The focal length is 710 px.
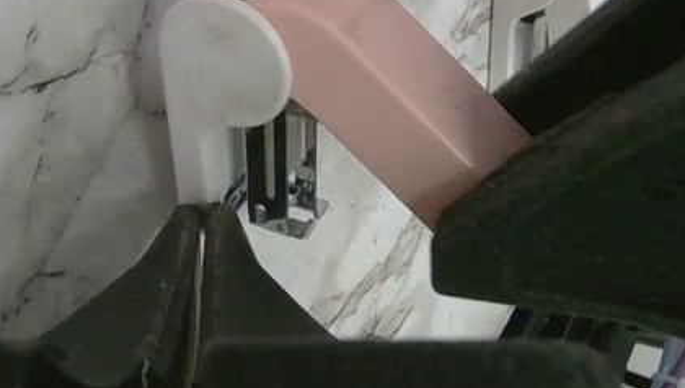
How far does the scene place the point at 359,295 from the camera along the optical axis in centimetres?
22.1

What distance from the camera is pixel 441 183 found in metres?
0.119

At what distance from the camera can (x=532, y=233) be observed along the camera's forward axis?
0.361ft

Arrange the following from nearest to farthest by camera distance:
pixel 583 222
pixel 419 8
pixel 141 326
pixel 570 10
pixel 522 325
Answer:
pixel 141 326 < pixel 583 222 < pixel 419 8 < pixel 570 10 < pixel 522 325

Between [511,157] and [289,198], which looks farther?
[289,198]

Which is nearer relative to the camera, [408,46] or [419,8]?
[408,46]

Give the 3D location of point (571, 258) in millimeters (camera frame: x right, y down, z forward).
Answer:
(33, 9, 111)

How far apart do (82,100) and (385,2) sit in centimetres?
6.5

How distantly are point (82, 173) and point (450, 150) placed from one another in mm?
76

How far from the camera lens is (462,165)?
0.116 meters

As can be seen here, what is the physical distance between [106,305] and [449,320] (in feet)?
0.617

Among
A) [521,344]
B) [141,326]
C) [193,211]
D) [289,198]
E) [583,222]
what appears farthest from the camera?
[289,198]

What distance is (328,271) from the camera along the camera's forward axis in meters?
0.208

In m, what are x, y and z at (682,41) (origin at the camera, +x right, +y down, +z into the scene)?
(0.054, -0.025, 0.120)

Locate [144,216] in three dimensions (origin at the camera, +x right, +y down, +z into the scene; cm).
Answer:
(-4.5, 0.5, 15.6)

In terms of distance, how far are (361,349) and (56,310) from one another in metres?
0.123

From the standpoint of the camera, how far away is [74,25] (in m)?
0.137

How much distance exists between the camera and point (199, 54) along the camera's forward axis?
122mm

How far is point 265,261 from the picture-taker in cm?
18.7

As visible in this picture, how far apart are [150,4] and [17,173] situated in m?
0.048

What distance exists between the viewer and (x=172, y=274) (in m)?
0.101

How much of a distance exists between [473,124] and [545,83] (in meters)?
0.018

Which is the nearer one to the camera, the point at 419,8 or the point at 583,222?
the point at 583,222
